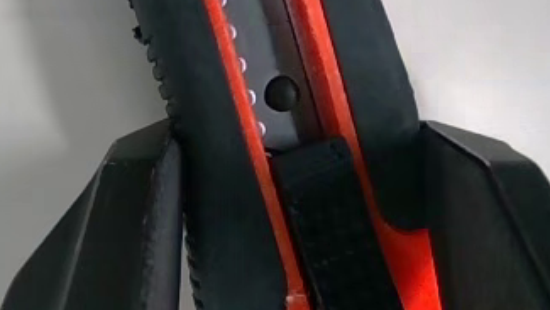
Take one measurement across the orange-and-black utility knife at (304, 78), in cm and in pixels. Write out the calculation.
Real size ≈ 3.4 cm
Edges: (168, 110), (400, 56)
Size in pixels = √((400 − 168)² + (110 − 56)²) = 238 px
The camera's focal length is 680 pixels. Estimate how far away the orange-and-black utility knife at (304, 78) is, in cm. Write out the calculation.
Distance = focal length × real size ÷ size in pixels = 680 × 3.4 ÷ 238 = 9.7 cm
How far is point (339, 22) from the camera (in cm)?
9.3
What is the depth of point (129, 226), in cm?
7.0
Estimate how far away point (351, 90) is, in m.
0.09
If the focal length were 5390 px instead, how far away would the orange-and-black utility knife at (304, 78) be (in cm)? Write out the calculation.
Distance = focal length × real size ÷ size in pixels = 5390 × 3.4 ÷ 238 = 77.0 cm
